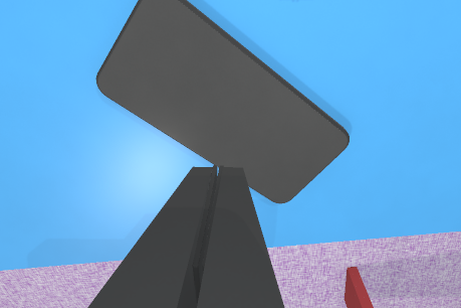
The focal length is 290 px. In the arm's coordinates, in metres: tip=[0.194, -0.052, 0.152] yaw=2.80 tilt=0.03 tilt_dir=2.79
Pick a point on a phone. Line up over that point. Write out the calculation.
Phone: at (217, 97)
Where the gripper would land: (228, 104)
Error right in the picture: about -0.007 m
Error up in the picture: about 0.004 m
Picture right, in the arm's axes = (cos(yaw), sin(yaw)) = (cos(2.80), sin(2.80)) = (-0.942, 0.335)
Picture up, in the arm's axes = (-sin(yaw), cos(yaw)) = (-0.335, -0.942)
Move = error right * picture right + error up * picture up = -0.007 * (-0.942, 0.335) + 0.004 * (-0.335, -0.942) = (0.005, -0.006) m
Goal = tip + move = (0.194, -0.052) + (0.005, -0.006) = (0.199, -0.058) m
Length of the move = sqrt(0.005^2 + (-0.006)^2) = 0.008 m
Lined up before the move (within 0.02 m)? 0.008 < 0.02, so yes
